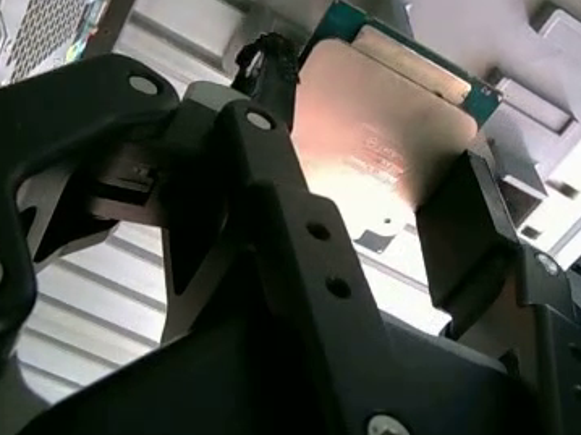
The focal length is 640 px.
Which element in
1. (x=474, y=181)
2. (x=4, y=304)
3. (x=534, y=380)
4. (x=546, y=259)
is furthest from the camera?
(x=474, y=181)

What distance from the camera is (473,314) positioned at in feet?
0.418

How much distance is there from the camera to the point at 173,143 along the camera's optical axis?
10.7 centimetres

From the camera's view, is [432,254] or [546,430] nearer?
[546,430]

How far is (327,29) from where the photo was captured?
0.448 ft

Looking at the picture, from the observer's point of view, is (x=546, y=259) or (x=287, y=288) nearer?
(x=287, y=288)

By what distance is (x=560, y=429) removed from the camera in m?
0.079

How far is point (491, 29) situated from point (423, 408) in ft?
1.079

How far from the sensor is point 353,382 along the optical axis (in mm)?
70

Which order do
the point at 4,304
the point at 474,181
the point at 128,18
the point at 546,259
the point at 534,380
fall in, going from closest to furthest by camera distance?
the point at 4,304 < the point at 534,380 < the point at 546,259 < the point at 474,181 < the point at 128,18

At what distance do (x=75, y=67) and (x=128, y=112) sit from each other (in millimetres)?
13

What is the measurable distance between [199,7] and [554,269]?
0.299m

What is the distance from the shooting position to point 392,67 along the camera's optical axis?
5.51 inches

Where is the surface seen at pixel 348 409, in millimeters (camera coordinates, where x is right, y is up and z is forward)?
(6, -19, 66)

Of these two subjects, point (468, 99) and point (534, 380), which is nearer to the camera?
point (534, 380)

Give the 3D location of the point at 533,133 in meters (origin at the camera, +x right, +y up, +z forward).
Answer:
(0.152, 0.052, 0.390)

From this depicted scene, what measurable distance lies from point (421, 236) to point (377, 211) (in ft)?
0.042

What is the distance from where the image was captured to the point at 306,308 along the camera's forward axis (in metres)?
0.076

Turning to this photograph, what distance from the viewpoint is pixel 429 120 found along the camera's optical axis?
14.6 centimetres

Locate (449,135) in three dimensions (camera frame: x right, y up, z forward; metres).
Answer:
(0.037, 0.019, 0.148)

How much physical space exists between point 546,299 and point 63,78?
0.088m

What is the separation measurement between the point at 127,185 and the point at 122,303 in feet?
1.345

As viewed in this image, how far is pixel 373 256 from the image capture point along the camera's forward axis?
0.460 metres
